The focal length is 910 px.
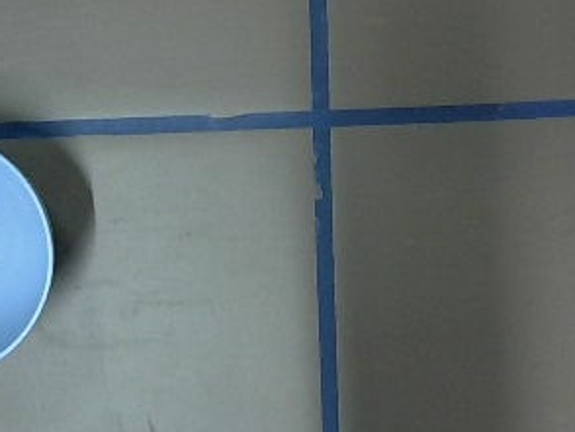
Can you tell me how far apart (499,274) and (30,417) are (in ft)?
0.944

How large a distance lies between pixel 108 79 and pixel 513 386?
0.294 meters

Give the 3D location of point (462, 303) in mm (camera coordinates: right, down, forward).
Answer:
(100, 50, 535)

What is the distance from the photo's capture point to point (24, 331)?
0.477 meters

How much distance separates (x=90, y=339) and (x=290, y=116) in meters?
0.176

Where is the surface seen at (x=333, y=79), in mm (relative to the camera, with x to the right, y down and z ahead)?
(26, -78, 515)

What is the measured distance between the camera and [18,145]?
20.34 inches

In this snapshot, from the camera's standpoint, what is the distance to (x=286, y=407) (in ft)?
1.775

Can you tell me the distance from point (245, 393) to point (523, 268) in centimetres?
17.6

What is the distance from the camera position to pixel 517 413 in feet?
1.788

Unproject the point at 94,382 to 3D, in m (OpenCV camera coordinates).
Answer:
(-0.114, 0.098, 0.537)

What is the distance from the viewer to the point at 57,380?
0.537 m

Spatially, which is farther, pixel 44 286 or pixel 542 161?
pixel 542 161

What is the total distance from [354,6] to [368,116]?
6.2cm

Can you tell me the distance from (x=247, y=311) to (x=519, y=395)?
16.5cm

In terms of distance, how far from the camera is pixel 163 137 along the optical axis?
517mm

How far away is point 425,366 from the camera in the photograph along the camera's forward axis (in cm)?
54.0

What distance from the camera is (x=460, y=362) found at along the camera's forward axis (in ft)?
1.772

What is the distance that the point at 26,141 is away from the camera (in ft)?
1.694

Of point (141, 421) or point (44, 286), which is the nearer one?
point (44, 286)
